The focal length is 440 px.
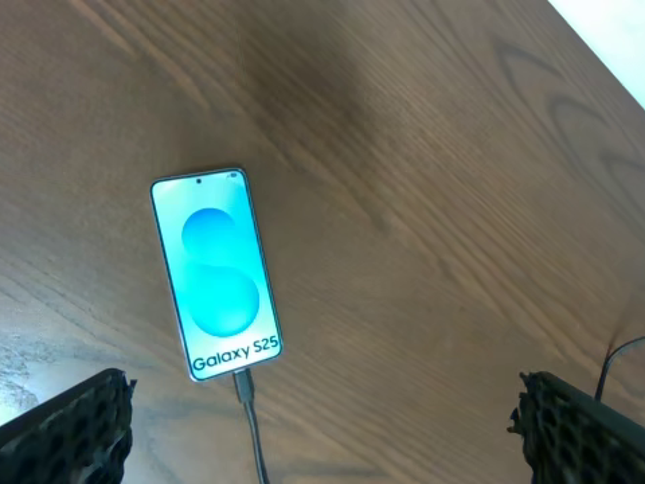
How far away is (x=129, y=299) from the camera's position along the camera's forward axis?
0.299 metres

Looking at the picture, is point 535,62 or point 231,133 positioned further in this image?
point 535,62

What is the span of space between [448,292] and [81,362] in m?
0.306

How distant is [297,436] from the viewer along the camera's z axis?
0.343 m

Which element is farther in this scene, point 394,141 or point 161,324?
point 394,141

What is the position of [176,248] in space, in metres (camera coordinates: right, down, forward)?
(-0.102, 0.004, 0.305)

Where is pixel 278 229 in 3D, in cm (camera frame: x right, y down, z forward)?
(-3.4, -1.0, 34.6)

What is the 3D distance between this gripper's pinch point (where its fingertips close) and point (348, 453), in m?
0.301

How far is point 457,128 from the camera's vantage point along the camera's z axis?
0.429 metres

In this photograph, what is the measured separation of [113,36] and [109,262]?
6.18 inches

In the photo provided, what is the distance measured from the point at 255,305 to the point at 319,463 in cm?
14.1

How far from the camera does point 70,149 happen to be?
288 millimetres

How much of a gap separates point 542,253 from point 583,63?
242 millimetres

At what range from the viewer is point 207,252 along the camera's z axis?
1.025 ft

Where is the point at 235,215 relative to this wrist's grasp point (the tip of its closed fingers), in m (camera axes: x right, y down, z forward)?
(-0.063, -0.053, 0.227)

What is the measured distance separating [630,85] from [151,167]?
58.0 cm

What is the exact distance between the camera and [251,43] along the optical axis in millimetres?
345

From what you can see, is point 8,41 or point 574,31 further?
point 574,31

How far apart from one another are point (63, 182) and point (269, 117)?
0.154 m

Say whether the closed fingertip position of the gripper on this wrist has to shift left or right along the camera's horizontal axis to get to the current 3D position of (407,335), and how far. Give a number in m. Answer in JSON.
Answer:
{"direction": "right", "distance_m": 0.077}

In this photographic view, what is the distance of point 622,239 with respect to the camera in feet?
1.731

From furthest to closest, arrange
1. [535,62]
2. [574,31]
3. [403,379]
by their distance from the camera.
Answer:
[574,31] > [535,62] > [403,379]

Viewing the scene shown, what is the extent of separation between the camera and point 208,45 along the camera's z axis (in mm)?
330

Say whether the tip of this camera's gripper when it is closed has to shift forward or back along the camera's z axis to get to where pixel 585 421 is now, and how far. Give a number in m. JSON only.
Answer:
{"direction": "back", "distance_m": 0.022}

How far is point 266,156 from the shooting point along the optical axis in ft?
1.131

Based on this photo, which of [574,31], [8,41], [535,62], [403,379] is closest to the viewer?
[8,41]

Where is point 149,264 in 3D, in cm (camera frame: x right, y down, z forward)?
(-12.1, 1.6, 30.5)
